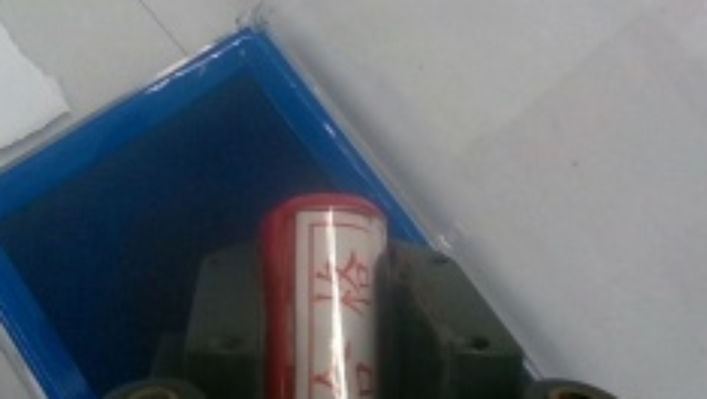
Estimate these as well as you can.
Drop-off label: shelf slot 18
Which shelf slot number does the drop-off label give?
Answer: The label gives shelf slot 18.
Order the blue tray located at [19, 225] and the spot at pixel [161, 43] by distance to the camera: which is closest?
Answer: blue tray located at [19, 225]
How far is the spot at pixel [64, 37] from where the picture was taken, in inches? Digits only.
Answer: 6
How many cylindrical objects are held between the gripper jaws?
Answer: One cylindrical object is held between the jaws.
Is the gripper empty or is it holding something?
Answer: The gripper is holding something between its jaws.
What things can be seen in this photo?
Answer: In view are a red cylinder with a white label and red writing, dark gripper jaws, a blue-edged square object with a dark middle and clear plastic edges, a torn white piece that looks like paper, and a pale surface.
